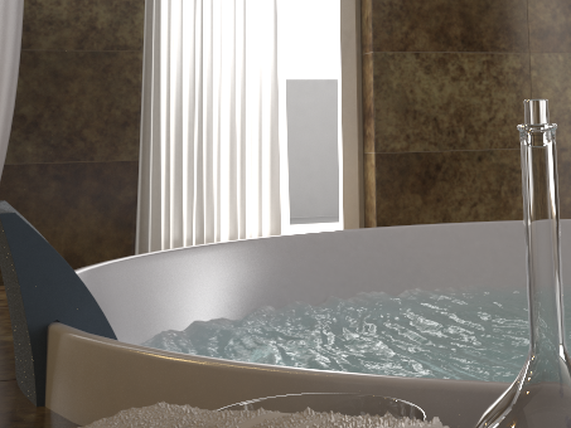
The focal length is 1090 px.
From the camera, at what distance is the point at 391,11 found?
3.91m

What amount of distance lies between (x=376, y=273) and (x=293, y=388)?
1.45m

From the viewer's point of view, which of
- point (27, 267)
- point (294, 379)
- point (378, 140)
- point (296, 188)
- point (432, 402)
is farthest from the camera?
point (296, 188)

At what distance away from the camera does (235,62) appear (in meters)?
3.72

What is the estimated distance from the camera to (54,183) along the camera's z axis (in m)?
3.63

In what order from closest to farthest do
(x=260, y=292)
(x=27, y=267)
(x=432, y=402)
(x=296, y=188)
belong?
(x=432, y=402) < (x=27, y=267) < (x=260, y=292) < (x=296, y=188)

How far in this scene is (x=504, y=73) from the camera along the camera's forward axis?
159 inches

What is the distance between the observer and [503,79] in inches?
159

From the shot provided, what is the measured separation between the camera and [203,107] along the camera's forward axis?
3733mm

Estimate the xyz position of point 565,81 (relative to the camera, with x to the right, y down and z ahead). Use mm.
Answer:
(1065, -485, 4114)

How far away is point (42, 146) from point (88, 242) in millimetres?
338

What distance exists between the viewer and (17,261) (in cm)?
130

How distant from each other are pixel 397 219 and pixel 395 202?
6 cm

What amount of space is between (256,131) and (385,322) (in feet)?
5.91

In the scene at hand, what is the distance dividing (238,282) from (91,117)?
158cm

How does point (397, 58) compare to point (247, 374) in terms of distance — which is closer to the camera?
point (247, 374)

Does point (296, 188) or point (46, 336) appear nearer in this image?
point (46, 336)

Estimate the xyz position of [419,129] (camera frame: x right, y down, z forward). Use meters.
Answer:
(0.48, -0.29, 3.96)

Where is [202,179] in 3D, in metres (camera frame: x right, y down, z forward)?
(-0.27, -0.12, 3.70)

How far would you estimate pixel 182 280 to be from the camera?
212 cm

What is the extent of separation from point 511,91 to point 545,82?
150mm

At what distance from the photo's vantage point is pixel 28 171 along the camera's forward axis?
3.61 metres

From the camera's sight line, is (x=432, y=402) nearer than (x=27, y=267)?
Yes
